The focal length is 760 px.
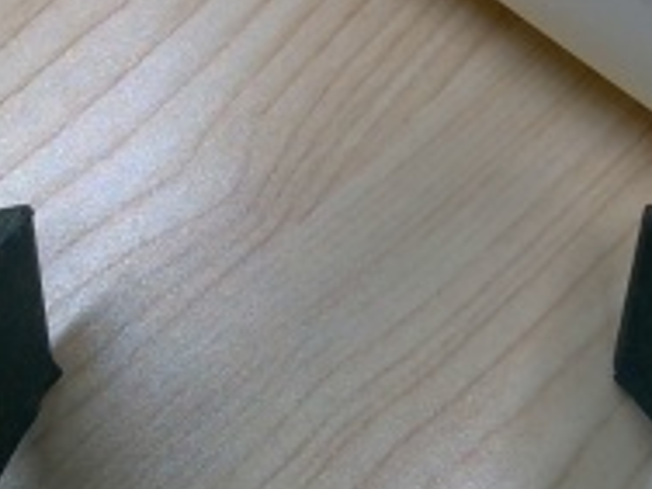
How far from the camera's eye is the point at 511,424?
0.105 m

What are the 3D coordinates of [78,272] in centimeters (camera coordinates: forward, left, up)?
(11.1, 3.7, -0.4)

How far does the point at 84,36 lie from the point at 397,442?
8.6cm

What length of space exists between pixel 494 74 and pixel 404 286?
4.3 cm

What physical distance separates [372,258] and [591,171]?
3.9 centimetres

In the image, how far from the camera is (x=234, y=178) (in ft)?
0.391

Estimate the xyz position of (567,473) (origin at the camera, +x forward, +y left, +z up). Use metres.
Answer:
(0.103, -0.033, -0.031)

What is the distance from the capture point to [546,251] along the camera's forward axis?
0.117m

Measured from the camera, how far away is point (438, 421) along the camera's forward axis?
10.5 centimetres

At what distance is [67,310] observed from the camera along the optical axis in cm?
10.8

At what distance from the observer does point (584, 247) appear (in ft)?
0.386

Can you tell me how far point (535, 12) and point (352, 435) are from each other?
71 mm

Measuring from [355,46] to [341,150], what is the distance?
0.021m

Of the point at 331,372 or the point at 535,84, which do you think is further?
the point at 535,84

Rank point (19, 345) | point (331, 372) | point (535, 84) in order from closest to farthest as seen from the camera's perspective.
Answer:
1. point (19, 345)
2. point (331, 372)
3. point (535, 84)

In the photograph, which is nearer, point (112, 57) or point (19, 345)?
point (19, 345)

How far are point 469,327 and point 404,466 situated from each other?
2.3cm

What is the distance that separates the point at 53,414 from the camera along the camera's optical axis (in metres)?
0.101

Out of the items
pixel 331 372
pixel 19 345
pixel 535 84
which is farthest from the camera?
pixel 535 84

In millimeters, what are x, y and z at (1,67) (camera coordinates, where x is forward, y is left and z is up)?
(126, 55, 30)

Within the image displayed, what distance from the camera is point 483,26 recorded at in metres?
0.135

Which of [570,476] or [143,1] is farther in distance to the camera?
[143,1]

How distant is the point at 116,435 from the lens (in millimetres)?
101
